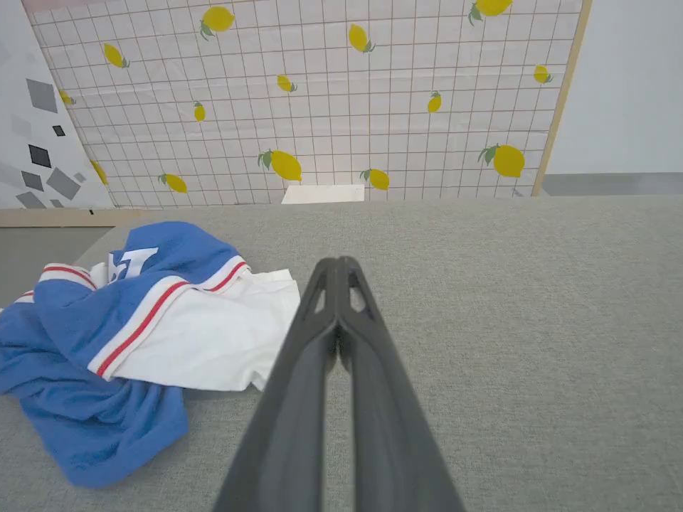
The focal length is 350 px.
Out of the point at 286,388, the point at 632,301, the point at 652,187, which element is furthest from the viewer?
the point at 652,187

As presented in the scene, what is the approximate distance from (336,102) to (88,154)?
734 mm

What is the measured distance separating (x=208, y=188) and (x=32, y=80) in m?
0.52

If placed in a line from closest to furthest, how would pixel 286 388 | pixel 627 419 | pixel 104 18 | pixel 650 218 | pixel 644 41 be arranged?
pixel 286 388
pixel 627 419
pixel 650 218
pixel 104 18
pixel 644 41

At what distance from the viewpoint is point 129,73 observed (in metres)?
0.80

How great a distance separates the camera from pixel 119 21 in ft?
2.40

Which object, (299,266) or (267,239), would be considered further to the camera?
(267,239)

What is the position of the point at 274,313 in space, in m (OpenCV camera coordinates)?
(-0.054, 0.045, 0.276)

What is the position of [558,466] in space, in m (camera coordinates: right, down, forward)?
(0.122, 0.118, 0.197)

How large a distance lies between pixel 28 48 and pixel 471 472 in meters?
1.20

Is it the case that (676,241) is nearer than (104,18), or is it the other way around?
(676,241)

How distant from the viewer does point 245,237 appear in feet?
1.28

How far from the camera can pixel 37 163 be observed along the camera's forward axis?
96.5 cm

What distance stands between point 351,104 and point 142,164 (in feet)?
2.04

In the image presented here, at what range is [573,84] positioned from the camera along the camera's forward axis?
949 millimetres

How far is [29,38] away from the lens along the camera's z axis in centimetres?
74.9

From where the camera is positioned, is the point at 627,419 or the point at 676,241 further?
the point at 676,241

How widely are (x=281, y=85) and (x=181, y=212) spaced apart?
1.615 feet

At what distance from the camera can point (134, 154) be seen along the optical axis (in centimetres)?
93.7

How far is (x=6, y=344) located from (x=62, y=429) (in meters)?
0.07

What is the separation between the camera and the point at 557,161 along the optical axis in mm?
1082

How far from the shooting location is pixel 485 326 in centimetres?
27.1

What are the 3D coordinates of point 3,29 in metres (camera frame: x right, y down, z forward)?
(-0.822, -0.552, 0.737)
